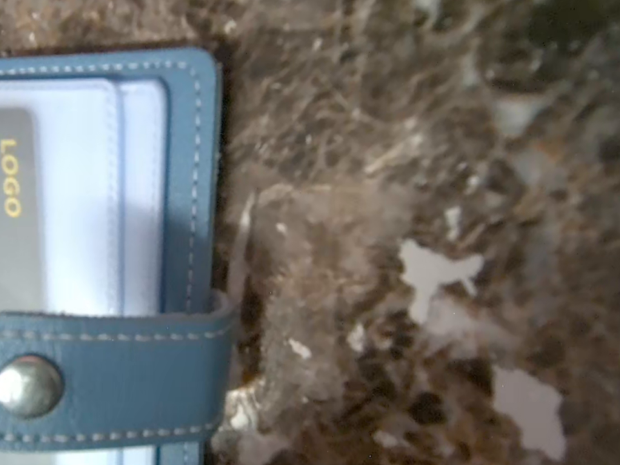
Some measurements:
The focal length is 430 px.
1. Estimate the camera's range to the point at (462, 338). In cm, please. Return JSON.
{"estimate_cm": 7.9}
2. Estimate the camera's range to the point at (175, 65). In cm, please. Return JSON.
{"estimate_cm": 7.6}
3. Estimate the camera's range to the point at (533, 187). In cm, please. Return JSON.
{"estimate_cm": 7.5}
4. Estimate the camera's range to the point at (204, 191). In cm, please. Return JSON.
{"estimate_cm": 7.8}
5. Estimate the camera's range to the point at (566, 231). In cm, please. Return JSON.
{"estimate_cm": 7.5}
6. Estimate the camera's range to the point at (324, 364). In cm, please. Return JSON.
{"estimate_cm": 8.3}
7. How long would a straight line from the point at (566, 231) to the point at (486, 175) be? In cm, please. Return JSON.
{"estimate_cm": 1.3}
